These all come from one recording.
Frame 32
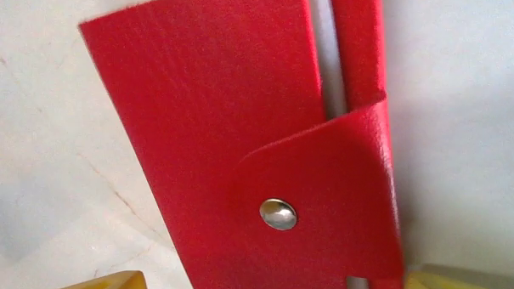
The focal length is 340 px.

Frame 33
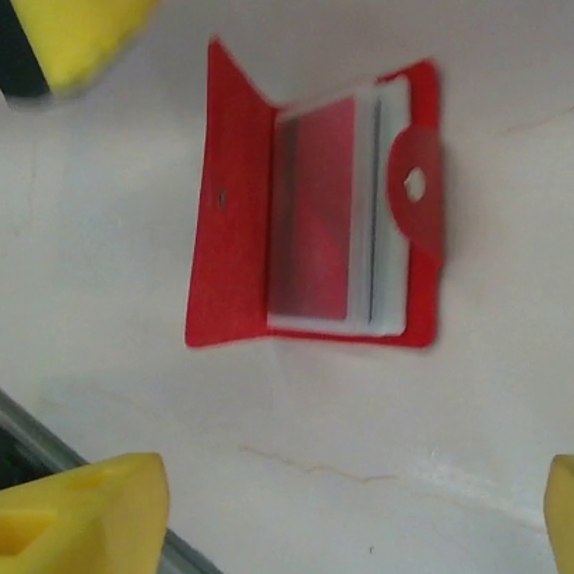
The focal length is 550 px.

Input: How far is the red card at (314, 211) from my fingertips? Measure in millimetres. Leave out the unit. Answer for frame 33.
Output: 143
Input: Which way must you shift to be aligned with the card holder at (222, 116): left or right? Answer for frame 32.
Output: left
